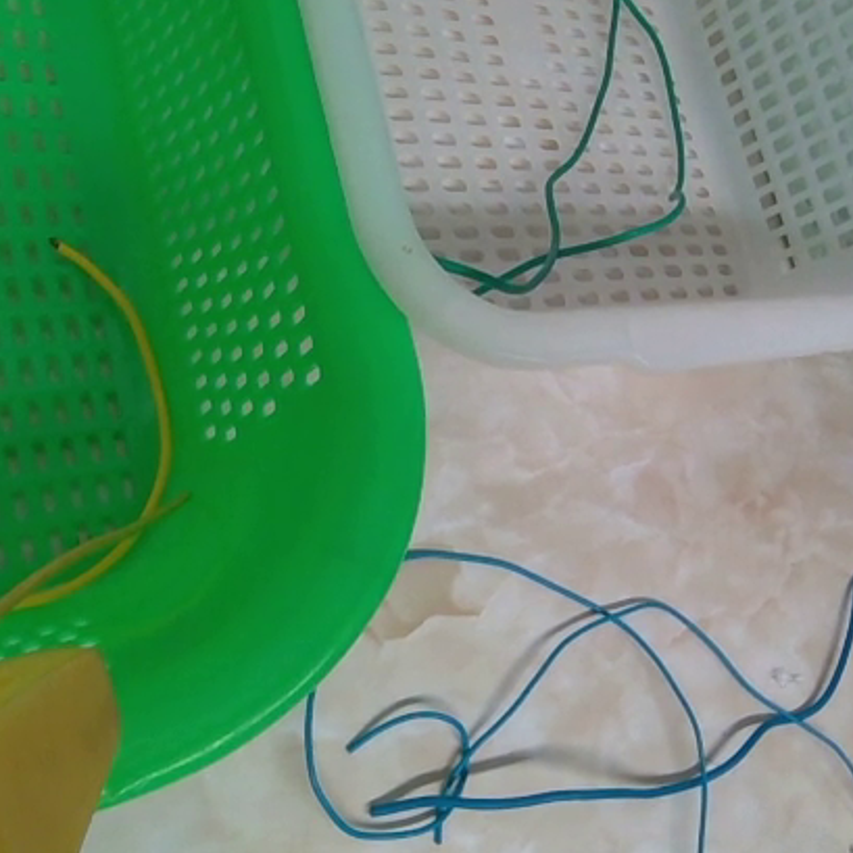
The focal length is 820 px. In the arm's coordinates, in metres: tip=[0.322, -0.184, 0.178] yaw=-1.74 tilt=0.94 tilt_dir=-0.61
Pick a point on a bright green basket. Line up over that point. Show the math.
Bright green basket: at (86, 71)
Going straight down, the gripper lands at: (330, 698)
Gap right in the image ~ -0.067 m
Gap up in the image ~ 0.180 m
Image right, in the arm's axes = (cos(yaw), sin(yaw)) = (cos(-1.74), sin(-1.74)) = (-0.168, -0.986)
Image up, in the arm's axes = (-sin(yaw), cos(yaw)) = (0.986, -0.168)
Move = gap right * image right + gap up * image up = -0.067 * (-0.168, -0.986) + 0.180 * (0.986, -0.168) = (0.189, 0.036) m
Goal = tip + move = (0.322, -0.184) + (0.189, 0.036) = (0.511, -0.148) m
Length of the move = sqrt(0.189**2 + 0.036**2) = 0.192 m
Already lined up (within 0.02 m)? 0.192 >= 0.02, so no
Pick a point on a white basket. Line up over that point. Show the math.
White basket: at (843, 228)
Going straight down, the gripper lands at: (330, 698)
Gap right in the image ~ 0.215 m
Gap up in the image ~ 0.188 m
Image right, in the arm's axes = (cos(yaw), sin(yaw)) = (cos(-1.74), sin(-1.74)) = (-0.168, -0.986)
Image up, in the arm's axes = (-sin(yaw), cos(yaw)) = (0.986, -0.168)
Move = gap right * image right + gap up * image up = 0.215 * (-0.168, -0.986) + 0.188 * (0.986, -0.168) = (0.149, -0.244) m
Goal = tip + move = (0.322, -0.184) + (0.149, -0.244) = (0.471, -0.428) m
Length of the move = sqrt(0.149**2 + (-0.244)**2) = 0.286 m
Already lined up (within 0.02 m)? 0.286 >= 0.02, so no
